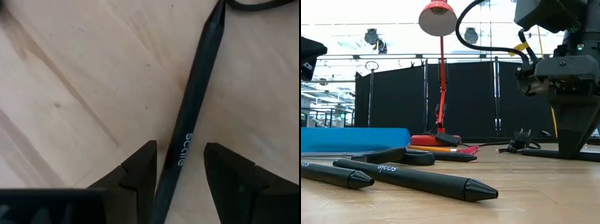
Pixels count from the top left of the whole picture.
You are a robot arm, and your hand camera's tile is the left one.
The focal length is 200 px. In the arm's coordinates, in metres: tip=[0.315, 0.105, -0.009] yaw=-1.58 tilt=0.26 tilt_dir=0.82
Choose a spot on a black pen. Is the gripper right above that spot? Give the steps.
Black pen: at (196, 100)
Going straight down, the gripper lands at: (180, 147)
Error right in the picture: about 0.008 m
Error up in the picture: about 0.026 m
Picture right, in the arm's axes = (cos(yaw), sin(yaw)) = (cos(-1.58), sin(-1.58)) = (-0.009, -1.000)
Picture up, in the arm's axes = (-sin(yaw), cos(yaw)) = (1.000, -0.009)
Move = error right * picture right + error up * picture up = 0.008 * (-0.009, -1.000) + 0.026 * (1.000, -0.009) = (0.026, -0.008) m
Goal = tip + move = (0.315, 0.105) + (0.026, -0.008) = (0.341, 0.097) m
Length of the move = sqrt(0.026^2 + (-0.008)^2) = 0.027 m
Lined up (within 0.02 m)? 0.027 >= 0.02, so no
